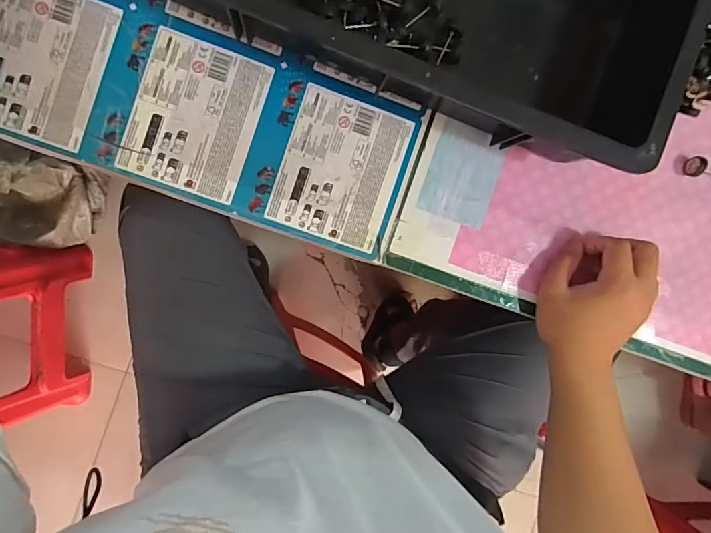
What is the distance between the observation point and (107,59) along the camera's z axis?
37.2 centimetres

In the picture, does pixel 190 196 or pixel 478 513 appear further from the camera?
pixel 190 196

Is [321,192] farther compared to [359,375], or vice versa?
[359,375]

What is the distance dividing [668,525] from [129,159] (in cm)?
145.4

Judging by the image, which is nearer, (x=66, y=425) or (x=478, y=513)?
(x=478, y=513)

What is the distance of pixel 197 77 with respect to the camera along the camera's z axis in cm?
38.4

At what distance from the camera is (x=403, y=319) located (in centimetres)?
102.6

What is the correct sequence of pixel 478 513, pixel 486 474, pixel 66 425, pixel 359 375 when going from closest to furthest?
1. pixel 478 513
2. pixel 486 474
3. pixel 359 375
4. pixel 66 425

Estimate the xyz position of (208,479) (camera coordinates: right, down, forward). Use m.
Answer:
(-0.099, 0.143, 0.283)

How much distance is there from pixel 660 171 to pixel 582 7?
7.09 inches

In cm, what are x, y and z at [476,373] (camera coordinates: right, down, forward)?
(15.8, 14.3, 58.2)

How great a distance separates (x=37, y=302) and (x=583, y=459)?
0.988m

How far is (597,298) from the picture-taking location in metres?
0.397

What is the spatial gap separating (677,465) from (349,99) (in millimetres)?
1580

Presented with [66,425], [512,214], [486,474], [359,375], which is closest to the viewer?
[512,214]

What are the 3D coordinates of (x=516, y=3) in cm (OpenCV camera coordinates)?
(15.1, -25.0, 41.8)

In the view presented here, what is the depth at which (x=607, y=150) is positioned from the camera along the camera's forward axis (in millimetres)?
346

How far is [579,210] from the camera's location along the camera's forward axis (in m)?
0.444

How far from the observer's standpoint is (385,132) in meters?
0.414

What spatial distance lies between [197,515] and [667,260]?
489 millimetres

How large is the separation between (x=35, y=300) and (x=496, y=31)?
959 mm

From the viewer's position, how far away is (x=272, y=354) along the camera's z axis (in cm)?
55.1

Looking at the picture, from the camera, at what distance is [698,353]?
0.472m
